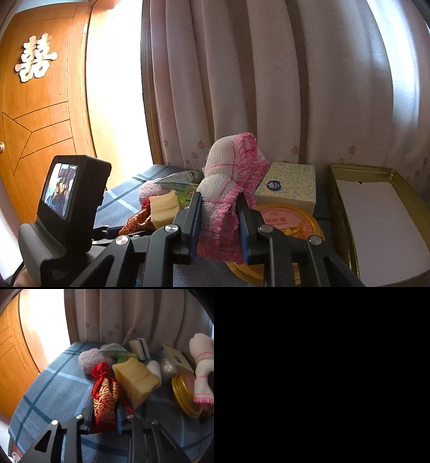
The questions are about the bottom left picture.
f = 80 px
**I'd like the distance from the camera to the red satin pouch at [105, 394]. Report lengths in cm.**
10.1 cm

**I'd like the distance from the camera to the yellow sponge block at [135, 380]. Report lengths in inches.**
3.9 in

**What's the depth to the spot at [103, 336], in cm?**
27.4 cm

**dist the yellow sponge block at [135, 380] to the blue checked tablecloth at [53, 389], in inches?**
6.3 in

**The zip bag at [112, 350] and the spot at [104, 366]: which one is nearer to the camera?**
the spot at [104, 366]

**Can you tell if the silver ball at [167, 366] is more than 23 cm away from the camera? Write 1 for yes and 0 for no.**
0

